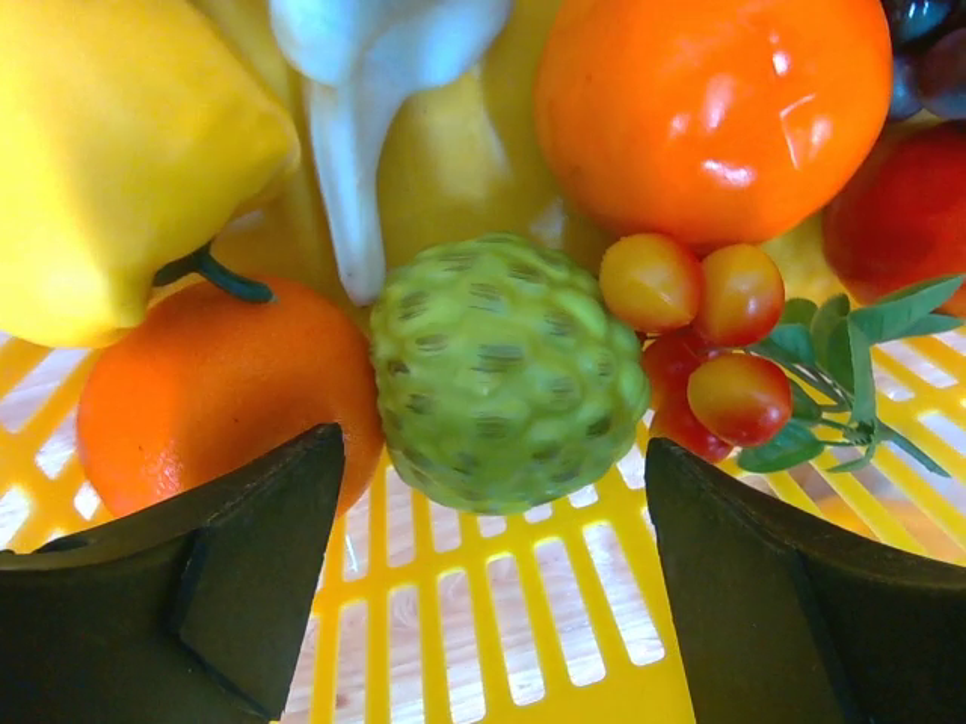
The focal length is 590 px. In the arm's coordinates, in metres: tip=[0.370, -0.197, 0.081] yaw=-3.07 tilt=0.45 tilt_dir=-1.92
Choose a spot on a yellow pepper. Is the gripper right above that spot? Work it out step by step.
Yellow pepper: at (121, 151)
Spot straight below the gripper: (489, 440)
Offset right in the image ≈ -0.065 m
Offset up in the image ≈ 0.072 m
Image right, in the arm's axes = (cos(yaw), sin(yaw)) = (cos(-3.07), sin(-3.07)) = (-0.997, -0.072)
Image up, in the arm's axes = (-sin(yaw), cos(yaw)) = (0.072, -0.997)
Move = offset right × image right + offset up × image up = -0.065 × (-0.997, -0.072) + 0.072 × (0.072, -0.997) = (0.070, -0.067) m
Goal = tip + move = (0.370, -0.197) + (0.070, -0.067) = (0.440, -0.264) m
Length of the move = √(0.070² + (-0.067)²) = 0.097 m
Lined up (within 0.02 m)? 0.097 ≥ 0.02, so no
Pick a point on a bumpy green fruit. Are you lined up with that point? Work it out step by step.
Bumpy green fruit: at (506, 370)
Spot straight below the gripper: (489, 440)
Offset right in the image ≈ 0.002 m
Offset up in the image ≈ 0.026 m
Image right, in the arm's axes = (cos(yaw), sin(yaw)) = (cos(-3.07), sin(-3.07)) = (-0.997, -0.072)
Image up, in the arm's axes = (-sin(yaw), cos(yaw)) = (0.072, -0.997)
Move = offset right × image right + offset up × image up = 0.002 × (-0.997, -0.072) + 0.026 × (0.072, -0.997) = (0.000, -0.026) m
Goal = tip + move = (0.370, -0.197) + (0.000, -0.026) = (0.370, -0.223) m
Length of the move = √(0.000² + (-0.026)²) = 0.026 m
Lined up (within 0.02 m)? 0.026 ≥ 0.02, so no
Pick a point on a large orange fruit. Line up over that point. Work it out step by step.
Large orange fruit: at (710, 104)
Spot straight below the gripper: (489, 440)
Offset right in the image ≈ 0.046 m
Offset up in the image ≈ 0.079 m
Image right, in the arm's axes = (cos(yaw), sin(yaw)) = (cos(-3.07), sin(-3.07)) = (-0.997, -0.072)
Image up, in the arm's axes = (-sin(yaw), cos(yaw)) = (0.072, -0.997)
Move = offset right × image right + offset up × image up = 0.046 × (-0.997, -0.072) + 0.079 × (0.072, -0.997) = (-0.040, -0.082) m
Goal = tip + move = (0.370, -0.197) + (-0.040, -0.082) = (0.330, -0.279) m
Length of the move = √((-0.040)² + (-0.082)²) = 0.091 m
Lined up before moving (within 0.02 m)? 0.091 ≥ 0.02, so no
